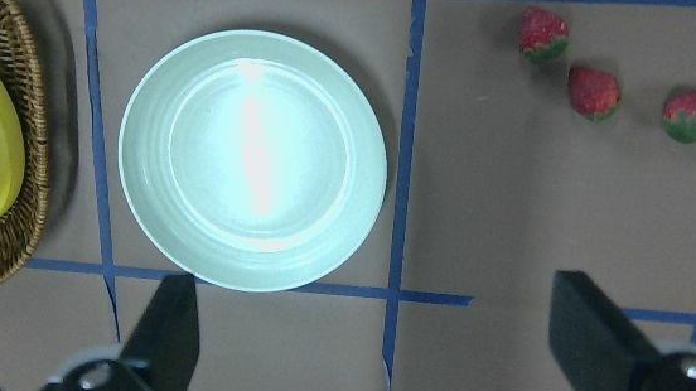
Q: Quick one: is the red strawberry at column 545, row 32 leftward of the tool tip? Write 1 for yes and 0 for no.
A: 0
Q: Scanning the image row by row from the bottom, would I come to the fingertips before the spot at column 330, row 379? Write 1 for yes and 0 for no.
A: 0
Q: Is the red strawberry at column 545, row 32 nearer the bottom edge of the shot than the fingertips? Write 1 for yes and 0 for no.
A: 0
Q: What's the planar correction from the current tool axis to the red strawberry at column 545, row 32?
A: 12.1 cm to the right; 6.4 cm up
